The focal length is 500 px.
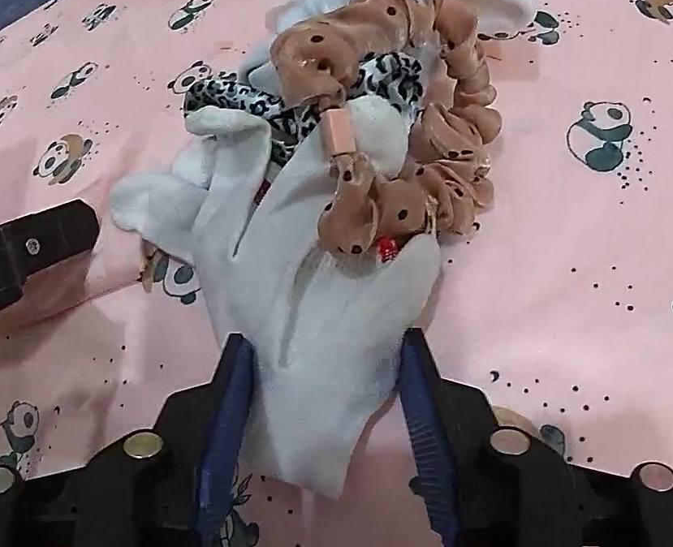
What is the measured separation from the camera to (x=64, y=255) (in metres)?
0.15

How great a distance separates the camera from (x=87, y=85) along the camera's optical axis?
23.5cm

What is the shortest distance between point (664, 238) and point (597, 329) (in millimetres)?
36

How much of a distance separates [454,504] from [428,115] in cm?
9.9

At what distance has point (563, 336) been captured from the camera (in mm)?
117

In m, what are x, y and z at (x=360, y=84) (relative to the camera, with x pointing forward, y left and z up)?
(0.114, -0.006, 0.045)

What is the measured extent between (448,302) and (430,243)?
0.71 inches

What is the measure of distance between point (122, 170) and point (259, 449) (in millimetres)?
132

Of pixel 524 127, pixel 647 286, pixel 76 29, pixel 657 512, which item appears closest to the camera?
pixel 657 512

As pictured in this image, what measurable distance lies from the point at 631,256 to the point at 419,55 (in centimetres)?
8.0

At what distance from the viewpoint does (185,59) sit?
21.7cm

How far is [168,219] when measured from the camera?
0.16 meters

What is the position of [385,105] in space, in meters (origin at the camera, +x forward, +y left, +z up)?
(0.113, -0.012, 0.039)

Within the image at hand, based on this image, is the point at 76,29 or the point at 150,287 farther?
the point at 76,29

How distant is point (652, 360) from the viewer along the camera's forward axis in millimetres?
107

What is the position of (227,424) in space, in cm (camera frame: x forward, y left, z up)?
(9.0, 2.0, -2.9)

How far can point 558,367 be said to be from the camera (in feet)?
0.37

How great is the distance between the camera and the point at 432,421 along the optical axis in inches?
3.44

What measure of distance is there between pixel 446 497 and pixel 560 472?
0.061 feet

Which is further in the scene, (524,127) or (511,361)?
(524,127)

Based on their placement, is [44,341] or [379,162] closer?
[379,162]

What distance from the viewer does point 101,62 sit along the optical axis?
0.796 ft

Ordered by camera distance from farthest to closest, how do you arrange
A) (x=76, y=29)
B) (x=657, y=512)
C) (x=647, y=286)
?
(x=76, y=29), (x=647, y=286), (x=657, y=512)
